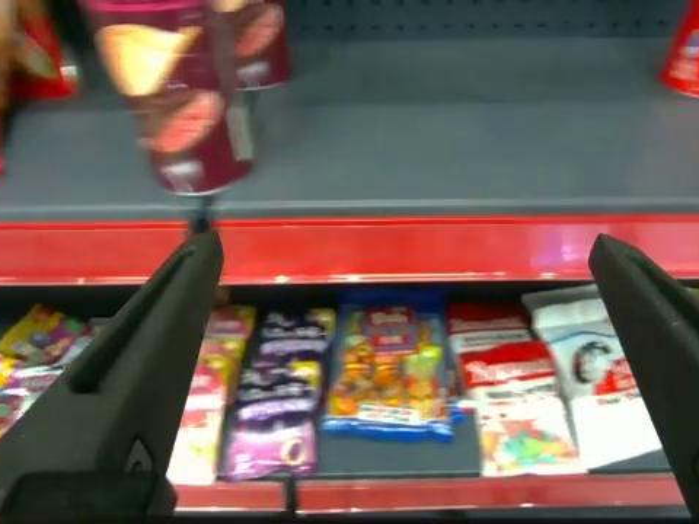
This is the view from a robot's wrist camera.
The depth at the spot at pixel column 318, row 374 is 0.669 metres.
Of the two, the spot at pixel column 377, row 475 and the spot at pixel column 287, row 64, the one nearest the camera is the spot at pixel column 287, row 64.
The camera is separated from the spot at pixel column 163, row 137 by 0.287 metres.
In this photo, of the spot at pixel column 155, row 236 and the spot at pixel column 539, row 446, the more distant one is the spot at pixel column 539, row 446.
The direct distance between the spot at pixel column 163, row 137 and the spot at pixel column 377, row 475 works out to 0.473 metres.
Along the camera's viewing axis, the spot at pixel column 446, row 200 is 0.294 metres out.
